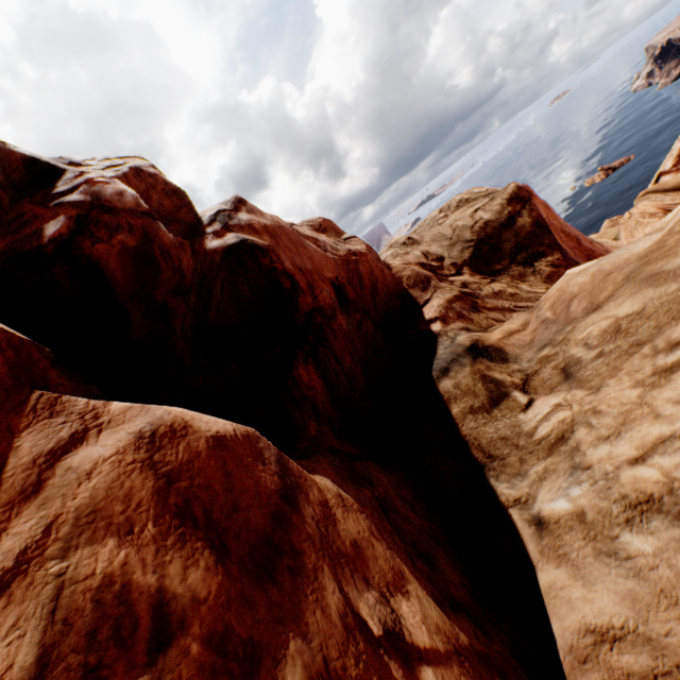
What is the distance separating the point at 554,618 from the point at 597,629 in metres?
0.60

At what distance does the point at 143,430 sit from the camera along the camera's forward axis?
3.12 metres

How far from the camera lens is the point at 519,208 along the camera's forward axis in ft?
44.6

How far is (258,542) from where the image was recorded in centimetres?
288

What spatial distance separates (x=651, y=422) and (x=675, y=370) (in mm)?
713

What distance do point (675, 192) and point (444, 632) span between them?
3706 cm

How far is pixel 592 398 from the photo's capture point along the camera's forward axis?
5043 mm

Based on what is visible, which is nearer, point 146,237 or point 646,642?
point 646,642

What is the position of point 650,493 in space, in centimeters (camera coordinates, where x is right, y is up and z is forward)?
(337, -167, 369)

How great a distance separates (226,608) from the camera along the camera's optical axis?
2.31 metres

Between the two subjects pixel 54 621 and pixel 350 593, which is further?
pixel 350 593

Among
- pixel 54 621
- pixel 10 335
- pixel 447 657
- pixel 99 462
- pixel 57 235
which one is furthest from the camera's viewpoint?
pixel 57 235

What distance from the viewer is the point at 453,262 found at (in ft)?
46.2

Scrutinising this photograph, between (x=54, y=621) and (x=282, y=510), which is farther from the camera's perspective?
(x=282, y=510)

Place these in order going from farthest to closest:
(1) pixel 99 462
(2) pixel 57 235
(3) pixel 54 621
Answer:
(2) pixel 57 235 → (1) pixel 99 462 → (3) pixel 54 621

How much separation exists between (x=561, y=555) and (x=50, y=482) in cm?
546

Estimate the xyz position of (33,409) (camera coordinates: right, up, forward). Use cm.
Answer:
(-285, -65, 316)

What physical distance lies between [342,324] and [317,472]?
5.26 meters

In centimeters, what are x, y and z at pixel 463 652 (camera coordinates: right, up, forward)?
(121, -306, 332)

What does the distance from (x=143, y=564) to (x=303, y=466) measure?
2.39 meters

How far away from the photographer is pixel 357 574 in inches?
132

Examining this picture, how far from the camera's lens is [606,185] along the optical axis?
3135 inches

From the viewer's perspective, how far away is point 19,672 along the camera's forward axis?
1774 mm
